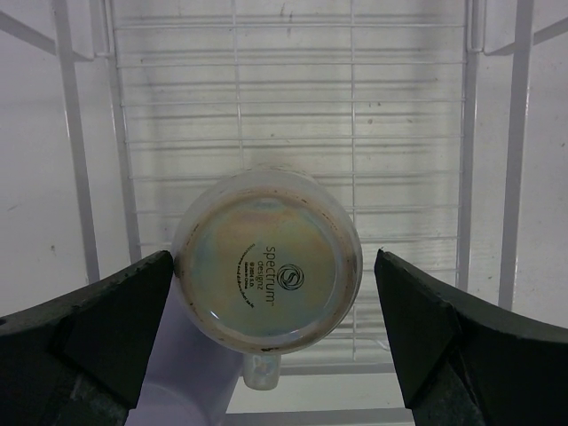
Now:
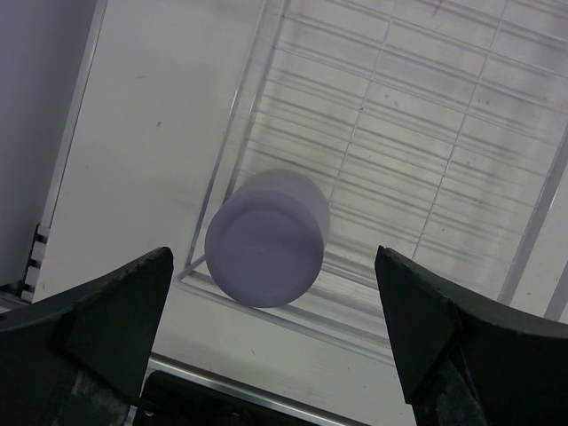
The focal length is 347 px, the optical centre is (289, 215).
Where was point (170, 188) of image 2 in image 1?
hidden
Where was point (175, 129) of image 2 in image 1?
[71, 247]
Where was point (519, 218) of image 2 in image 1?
[454, 209]
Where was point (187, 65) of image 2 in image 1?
[55, 178]
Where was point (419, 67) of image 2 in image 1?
[294, 93]
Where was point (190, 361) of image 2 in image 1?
out of view
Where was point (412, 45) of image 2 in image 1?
[278, 73]
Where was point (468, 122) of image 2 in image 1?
[366, 131]
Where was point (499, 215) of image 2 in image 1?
[432, 213]
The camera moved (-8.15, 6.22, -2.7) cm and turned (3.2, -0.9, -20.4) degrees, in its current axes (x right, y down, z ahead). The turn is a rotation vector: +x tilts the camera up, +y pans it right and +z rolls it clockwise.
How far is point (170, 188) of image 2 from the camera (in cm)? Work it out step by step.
In image 1: hidden, so can't triangulate
Depth ≈ 35.0 cm
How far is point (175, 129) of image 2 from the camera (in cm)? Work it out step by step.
In image 1: (71, 247)
Lens distortion: small
With the camera's turn undone = (71, 247) rotated by (-3.2, 0.9, 20.4) degrees = (77, 189)
Shift in x = 77 − 175 = -98 px
Pixels from centre = 77 − 289 = -212 px
Depth = (focal length × move right − pixels from centre × move ahead) ÷ shift = (347 × (-8.15) − (-212) × (-2.7)) ÷ (-98) = (-2828.05 − 572.4) ÷ (-98) = -3400.45 ÷ (-98) = 34.7 cm
